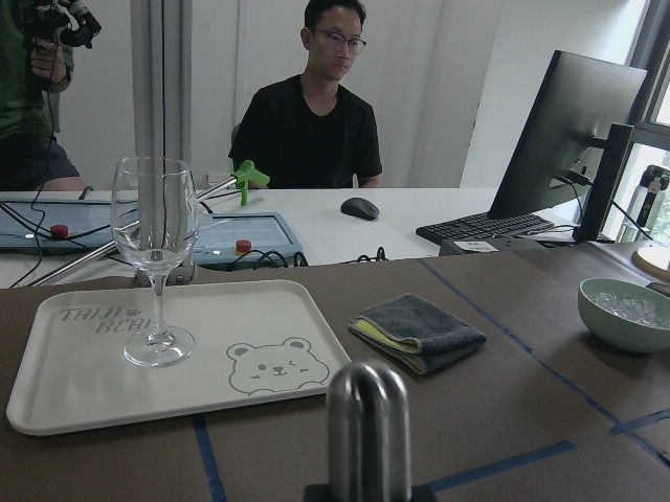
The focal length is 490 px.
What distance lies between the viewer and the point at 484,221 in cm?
134.3

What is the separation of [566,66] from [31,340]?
2.936ft

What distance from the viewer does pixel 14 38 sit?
50.75 inches

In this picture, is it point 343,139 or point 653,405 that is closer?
point 653,405

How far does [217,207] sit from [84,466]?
2.951 feet

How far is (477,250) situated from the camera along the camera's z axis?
0.98 meters

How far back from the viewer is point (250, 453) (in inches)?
15.79

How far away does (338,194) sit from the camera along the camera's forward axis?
1.46 meters

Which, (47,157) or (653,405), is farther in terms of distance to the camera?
(47,157)

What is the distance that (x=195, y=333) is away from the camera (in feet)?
1.78

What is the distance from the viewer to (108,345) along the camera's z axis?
505 mm

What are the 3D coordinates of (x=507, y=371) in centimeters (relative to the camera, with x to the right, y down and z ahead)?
(19.4, 13.4, 55.1)

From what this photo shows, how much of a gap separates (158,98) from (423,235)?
81.3cm

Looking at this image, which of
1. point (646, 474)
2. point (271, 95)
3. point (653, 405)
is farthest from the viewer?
point (271, 95)

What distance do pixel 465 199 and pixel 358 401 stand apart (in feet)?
4.98

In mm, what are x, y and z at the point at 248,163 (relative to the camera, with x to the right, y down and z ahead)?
(-217, -225, 1215)

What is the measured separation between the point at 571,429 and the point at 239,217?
80.8 cm

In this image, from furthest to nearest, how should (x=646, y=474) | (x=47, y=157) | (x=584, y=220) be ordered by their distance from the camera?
(x=47, y=157)
(x=584, y=220)
(x=646, y=474)

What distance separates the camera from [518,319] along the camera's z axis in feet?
2.19

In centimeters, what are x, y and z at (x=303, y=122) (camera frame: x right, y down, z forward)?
(-10.8, -43.5, 161.6)

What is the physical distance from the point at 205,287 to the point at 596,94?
0.87 metres

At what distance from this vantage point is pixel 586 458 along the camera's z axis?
0.44m

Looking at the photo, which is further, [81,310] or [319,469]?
[81,310]
